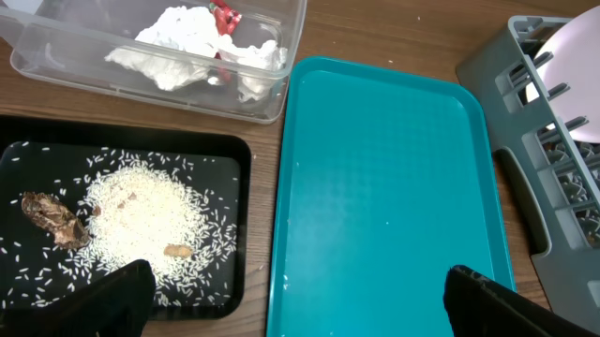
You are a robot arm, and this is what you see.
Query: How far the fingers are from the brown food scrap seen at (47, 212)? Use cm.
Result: roughly 30.0 centimeters
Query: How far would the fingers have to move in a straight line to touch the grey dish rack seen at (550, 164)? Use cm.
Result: roughly 43.4 centimeters
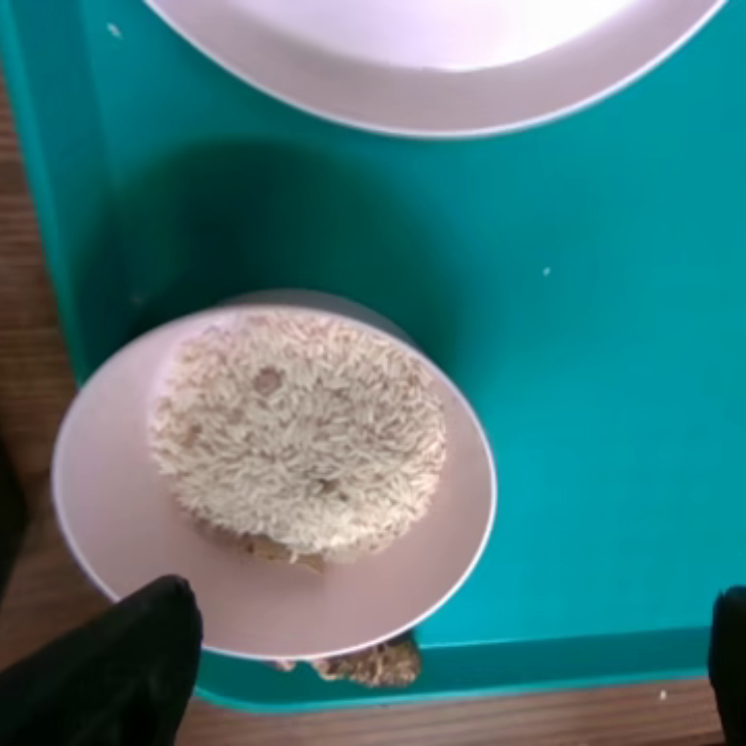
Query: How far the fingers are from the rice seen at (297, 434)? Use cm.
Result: roughly 12.6 centimeters
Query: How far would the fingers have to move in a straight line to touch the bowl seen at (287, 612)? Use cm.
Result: roughly 14.3 centimeters
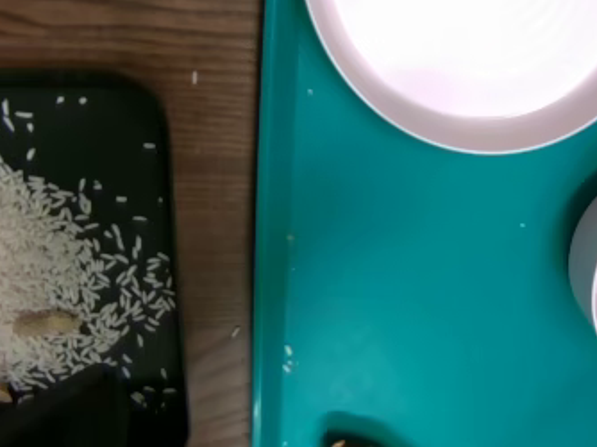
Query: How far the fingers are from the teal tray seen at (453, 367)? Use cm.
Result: roughly 24.6 centimeters
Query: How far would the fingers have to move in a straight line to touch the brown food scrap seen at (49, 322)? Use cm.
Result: roughly 24.5 centimeters
